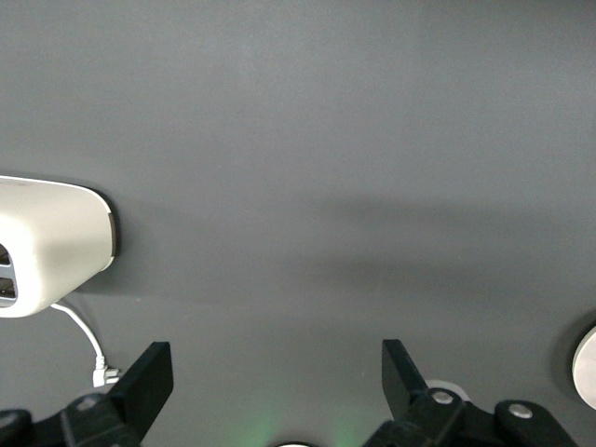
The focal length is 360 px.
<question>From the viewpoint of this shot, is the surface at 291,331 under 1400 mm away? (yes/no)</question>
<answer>yes</answer>
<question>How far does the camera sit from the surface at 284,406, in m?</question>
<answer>0.634 m</answer>
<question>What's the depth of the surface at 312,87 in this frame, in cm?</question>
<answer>46.6 cm</answer>
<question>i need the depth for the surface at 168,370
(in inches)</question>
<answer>6.0 in</answer>
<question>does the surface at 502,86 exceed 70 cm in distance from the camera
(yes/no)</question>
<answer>no</answer>
